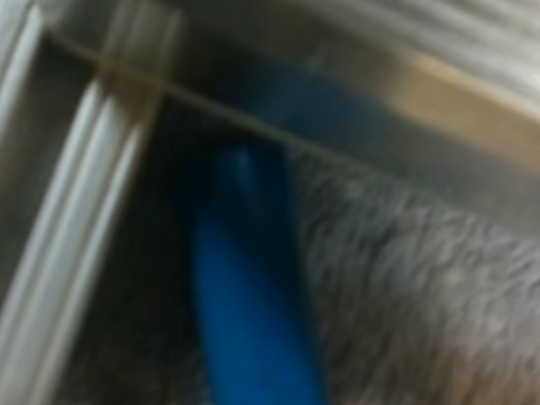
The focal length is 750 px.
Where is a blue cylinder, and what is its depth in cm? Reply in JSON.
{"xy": [258, 388], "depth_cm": 11.0}
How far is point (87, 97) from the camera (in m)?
0.093
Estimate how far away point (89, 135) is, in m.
0.093
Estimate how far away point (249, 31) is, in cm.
7.0
